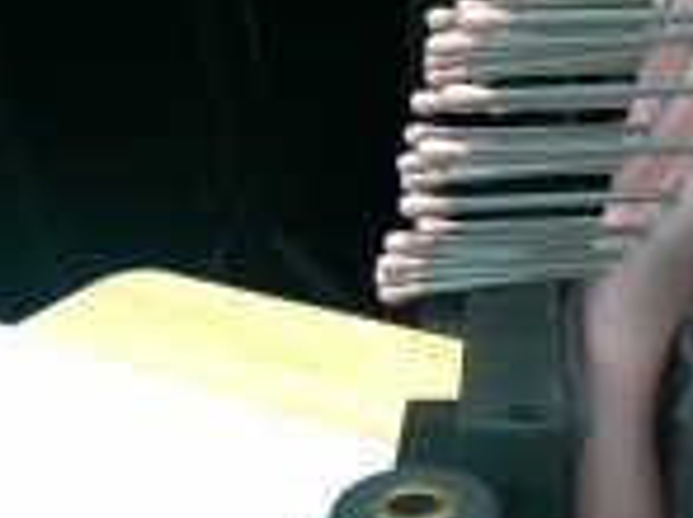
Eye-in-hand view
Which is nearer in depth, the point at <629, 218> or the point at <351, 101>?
In this photo, of the point at <629, 218> and the point at <351, 101>, the one closer to the camera is the point at <629, 218>.

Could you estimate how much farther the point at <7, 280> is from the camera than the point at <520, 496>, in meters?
Relative to the camera, the point at <7, 280> is deeper than the point at <520, 496> by 1.3 m.

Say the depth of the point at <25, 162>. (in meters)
The picture puts the point at <25, 162> at a depth of 1.3 m.

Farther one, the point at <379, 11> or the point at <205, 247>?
Depth comparison of the point at <379, 11> and the point at <205, 247>: the farther is the point at <205, 247>.

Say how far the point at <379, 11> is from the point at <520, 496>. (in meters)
Straight-line distance, the point at <379, 11> to the point at <520, 496>: 1.3 m.

